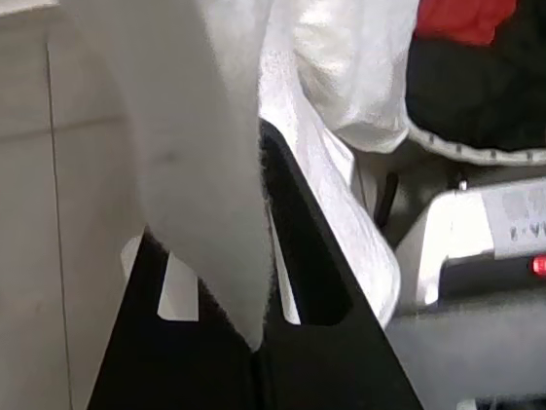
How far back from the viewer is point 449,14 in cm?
91.0

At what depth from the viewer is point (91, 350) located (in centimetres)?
119.2

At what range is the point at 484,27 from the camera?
92.8 cm

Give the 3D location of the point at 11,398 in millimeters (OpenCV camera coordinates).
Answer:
(-510, 378, 1195)

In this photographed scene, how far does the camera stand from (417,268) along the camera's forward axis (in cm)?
98.9

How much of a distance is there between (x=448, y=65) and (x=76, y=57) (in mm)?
743

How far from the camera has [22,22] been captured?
4.199ft

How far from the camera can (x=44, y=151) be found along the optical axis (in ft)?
4.097

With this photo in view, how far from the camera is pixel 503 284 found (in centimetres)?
98.1

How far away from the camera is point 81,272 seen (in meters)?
1.215

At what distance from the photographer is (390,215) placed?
4.052 feet

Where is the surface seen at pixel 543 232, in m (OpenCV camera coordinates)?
(0.378, 0.036, 0.982)

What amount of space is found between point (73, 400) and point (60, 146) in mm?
497

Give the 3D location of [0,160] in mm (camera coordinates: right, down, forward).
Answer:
(-568, -92, 1250)
